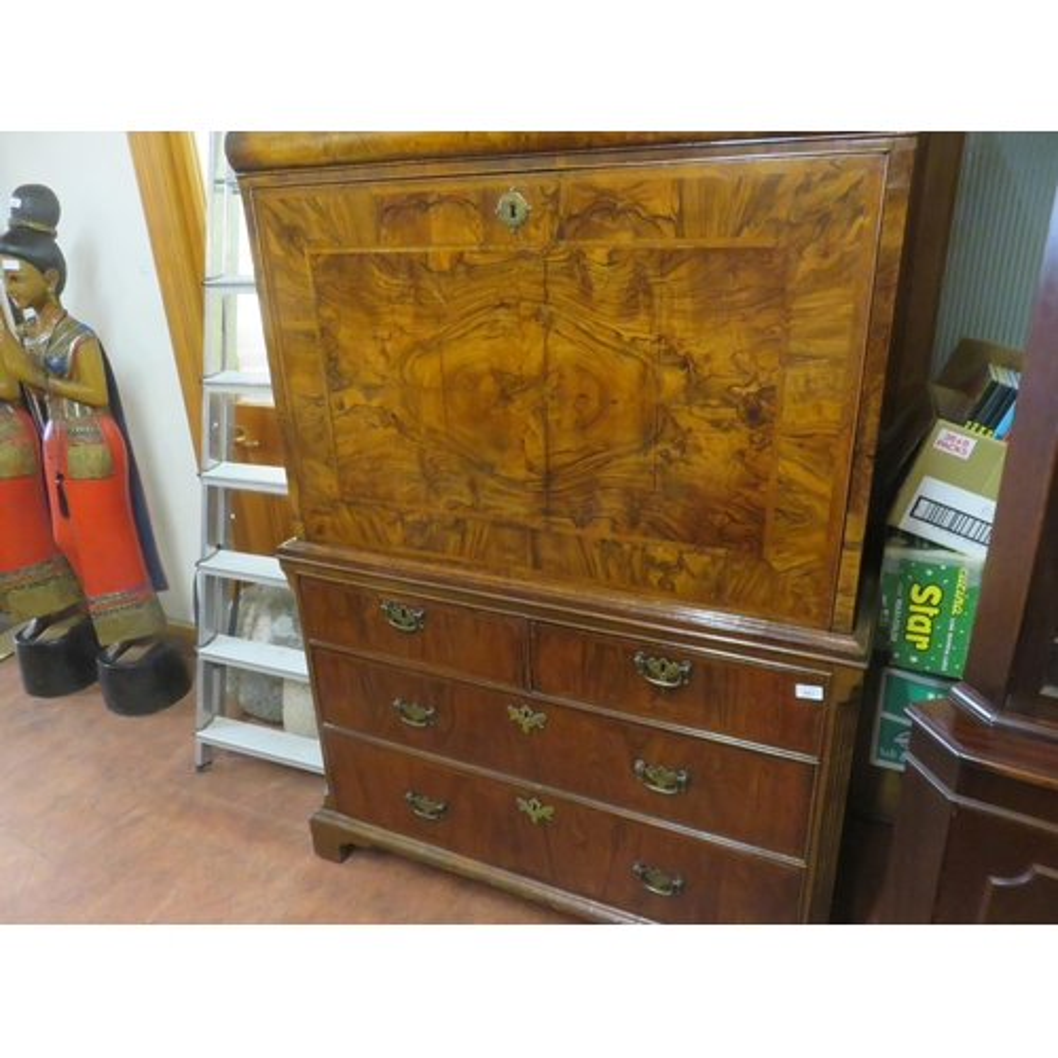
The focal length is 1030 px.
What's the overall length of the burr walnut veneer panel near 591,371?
3.3ft.

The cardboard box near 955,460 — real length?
1.2ft.

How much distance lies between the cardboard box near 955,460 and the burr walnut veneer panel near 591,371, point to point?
2.1ft.

